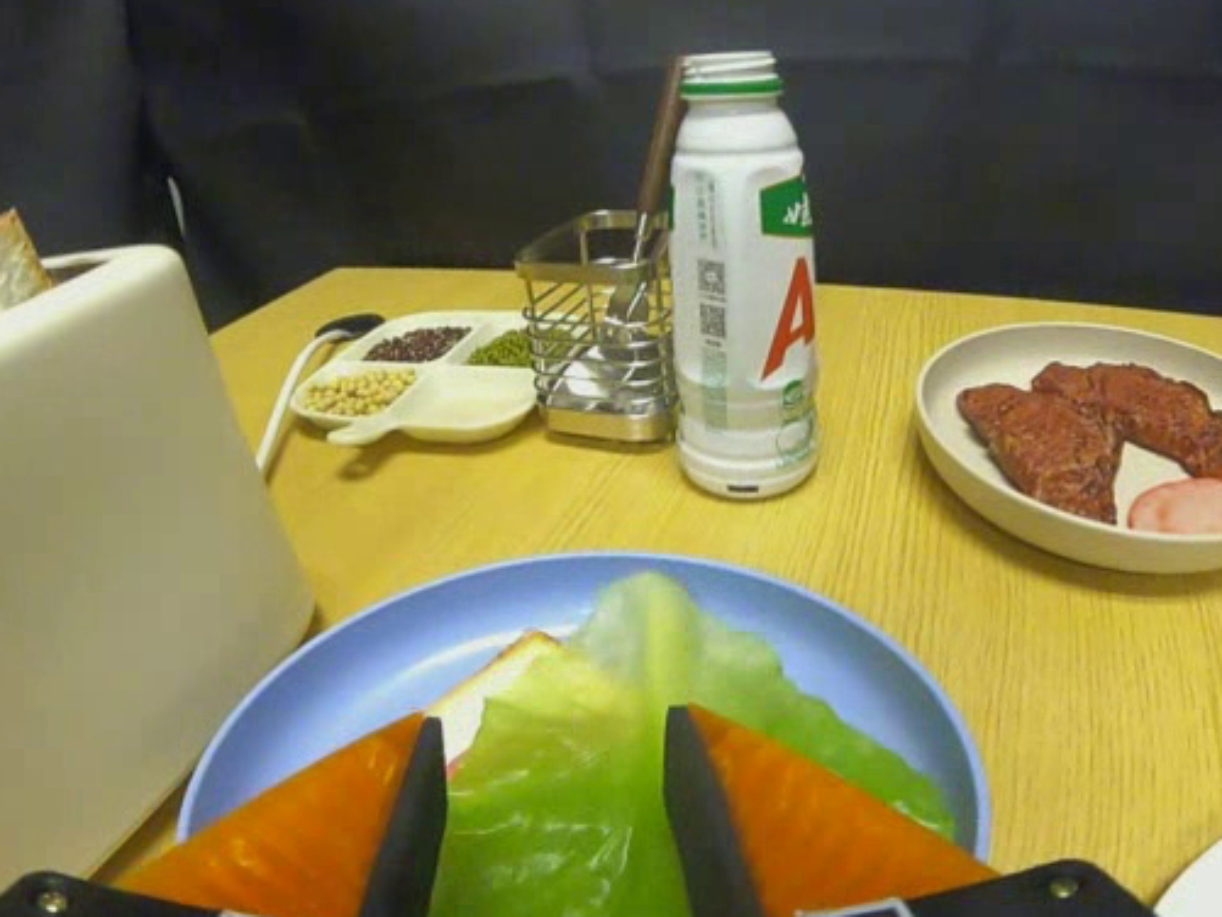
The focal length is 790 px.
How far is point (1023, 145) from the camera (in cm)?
49.9
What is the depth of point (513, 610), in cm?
26.1
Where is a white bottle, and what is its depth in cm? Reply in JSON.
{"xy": [742, 210], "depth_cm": 28.4}
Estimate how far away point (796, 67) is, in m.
0.542
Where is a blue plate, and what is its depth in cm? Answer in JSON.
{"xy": [406, 649], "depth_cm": 24.5}
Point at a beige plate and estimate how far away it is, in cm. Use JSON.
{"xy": [1013, 349], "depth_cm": 39.0}
